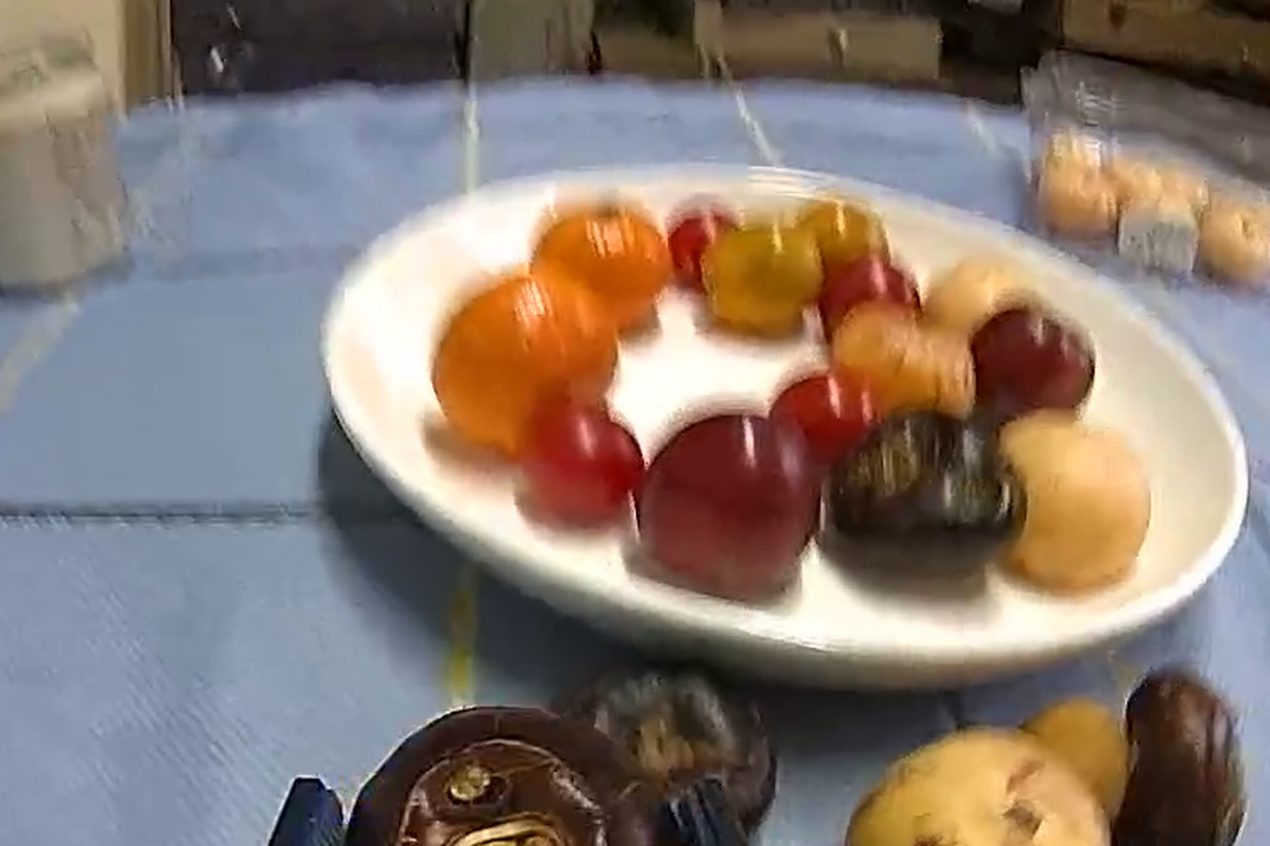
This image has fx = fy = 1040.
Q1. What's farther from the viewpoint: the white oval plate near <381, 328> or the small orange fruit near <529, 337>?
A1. the white oval plate

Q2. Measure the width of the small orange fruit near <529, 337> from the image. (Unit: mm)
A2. about 31 mm

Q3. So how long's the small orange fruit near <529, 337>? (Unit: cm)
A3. about 4.8 cm

